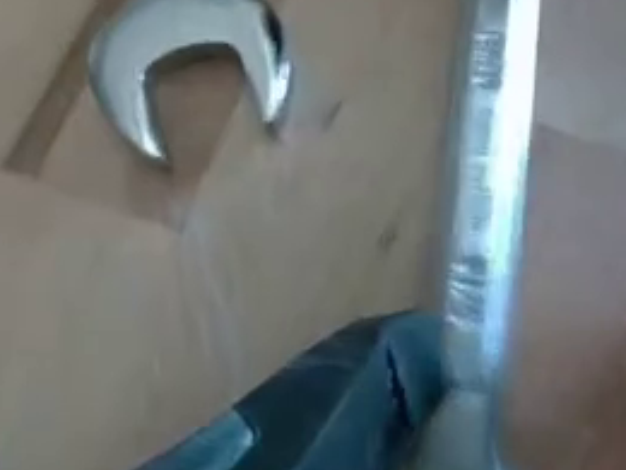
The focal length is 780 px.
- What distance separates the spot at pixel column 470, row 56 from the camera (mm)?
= 119
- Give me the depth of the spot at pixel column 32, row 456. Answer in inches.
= 4.4
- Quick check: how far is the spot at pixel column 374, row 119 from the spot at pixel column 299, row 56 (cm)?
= 1.6
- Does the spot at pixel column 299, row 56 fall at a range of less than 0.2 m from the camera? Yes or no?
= Yes
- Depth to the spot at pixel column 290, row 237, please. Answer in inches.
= 4.6
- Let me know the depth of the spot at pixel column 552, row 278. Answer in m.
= 0.112
